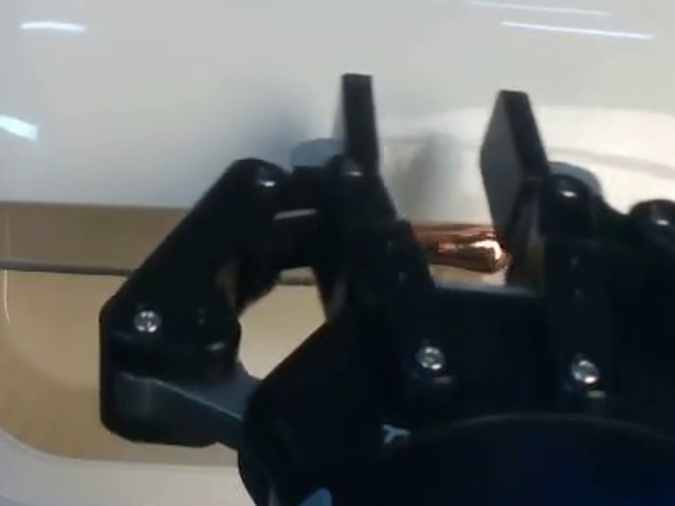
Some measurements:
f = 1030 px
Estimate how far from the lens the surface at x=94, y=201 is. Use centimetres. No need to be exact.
27 centimetres.
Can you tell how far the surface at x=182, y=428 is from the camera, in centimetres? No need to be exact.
Close to 16 centimetres.
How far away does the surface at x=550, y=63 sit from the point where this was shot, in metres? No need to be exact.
About 0.30 metres from the camera.
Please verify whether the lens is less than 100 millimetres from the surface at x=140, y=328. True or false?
false
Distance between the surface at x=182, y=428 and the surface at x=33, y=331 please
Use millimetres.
~387 millimetres
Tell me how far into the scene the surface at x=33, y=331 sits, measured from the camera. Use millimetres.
Its depth is about 522 millimetres.
